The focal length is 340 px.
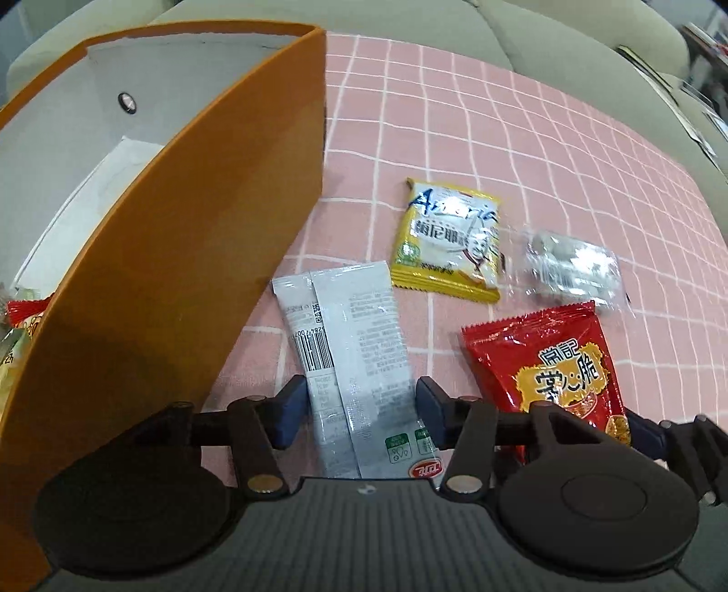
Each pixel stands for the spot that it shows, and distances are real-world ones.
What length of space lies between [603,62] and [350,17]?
592 mm

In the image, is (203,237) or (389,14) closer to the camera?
(203,237)

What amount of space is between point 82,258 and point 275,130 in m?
0.09

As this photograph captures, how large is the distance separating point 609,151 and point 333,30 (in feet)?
1.24

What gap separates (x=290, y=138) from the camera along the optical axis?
0.436ft

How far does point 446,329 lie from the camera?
0.18m

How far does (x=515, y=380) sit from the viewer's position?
15.5 centimetres

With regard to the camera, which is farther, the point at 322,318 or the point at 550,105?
the point at 550,105

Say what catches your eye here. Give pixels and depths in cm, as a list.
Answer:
- grey-white snack packet (352, 360): 15.2 cm
- orange box (182, 254): 9.6 cm
- yellow Ameria packet (448, 242): 19.5 cm

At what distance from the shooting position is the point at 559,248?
204mm

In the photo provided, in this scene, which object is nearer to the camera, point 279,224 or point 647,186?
point 279,224

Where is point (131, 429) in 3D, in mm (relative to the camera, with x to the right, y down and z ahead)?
(-63, 34, 71)

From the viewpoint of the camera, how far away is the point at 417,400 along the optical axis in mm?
140

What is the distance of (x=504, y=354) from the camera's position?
0.16m

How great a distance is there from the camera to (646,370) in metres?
0.19

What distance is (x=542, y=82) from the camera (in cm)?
35.8

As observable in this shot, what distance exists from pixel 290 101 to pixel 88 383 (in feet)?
0.41

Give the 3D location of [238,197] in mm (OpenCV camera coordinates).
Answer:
(-47, -40, 116)
